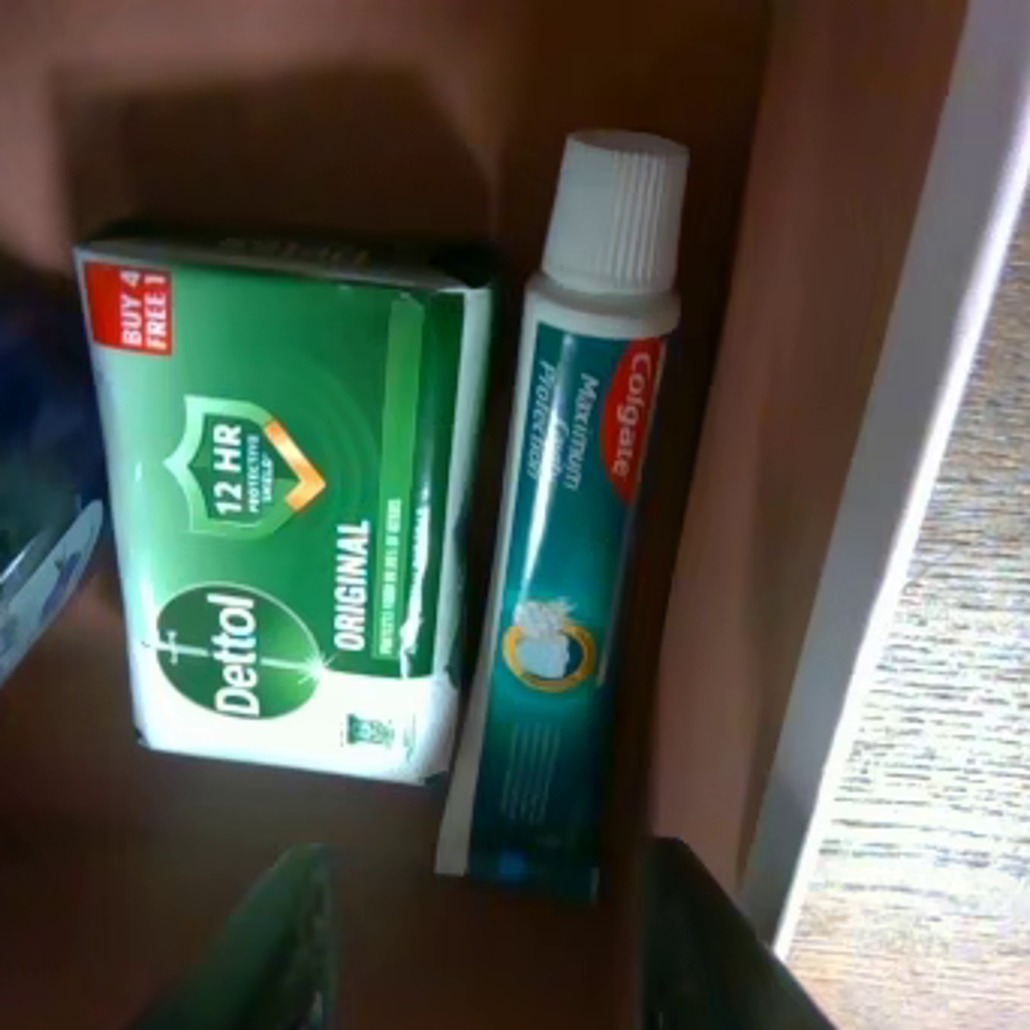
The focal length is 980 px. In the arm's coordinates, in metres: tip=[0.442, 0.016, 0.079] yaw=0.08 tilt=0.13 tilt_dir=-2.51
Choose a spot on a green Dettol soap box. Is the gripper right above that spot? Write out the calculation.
Green Dettol soap box: at (290, 356)
Going straight down, the gripper lands at: (505, 565)
Gap right in the image ≈ -0.029 m
Gap up in the image ≈ 0.035 m
Image right, in the arm's axes = (cos(yaw), sin(yaw)) = (cos(0.08), sin(0.08)) = (0.997, 0.080)
Image up, in the arm's axes = (-sin(yaw), cos(yaw)) = (-0.080, 0.997)
Move = gap right × image right + gap up × image up = -0.029 × (0.997, 0.080) + 0.035 × (-0.080, 0.997) = (-0.032, 0.033) m
Target = tip + move = (0.442, 0.016) + (-0.032, 0.033) = (0.410, 0.049) m
Length of the move = √((-0.032)² + 0.033²) = 0.046 m
Lined up (within 0.02 m)? 0.046 ≥ 0.02, so no
